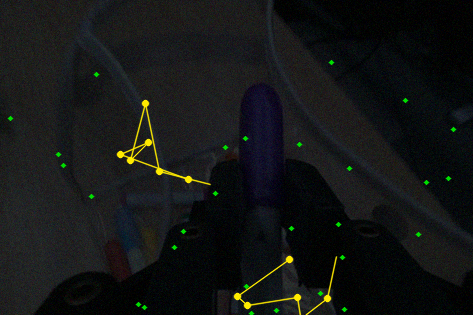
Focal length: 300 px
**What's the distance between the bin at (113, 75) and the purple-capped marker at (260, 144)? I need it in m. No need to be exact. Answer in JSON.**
{"estimate_m": 0.09}

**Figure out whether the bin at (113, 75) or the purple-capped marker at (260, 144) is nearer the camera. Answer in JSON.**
{"estimate": "purple-capped marker"}

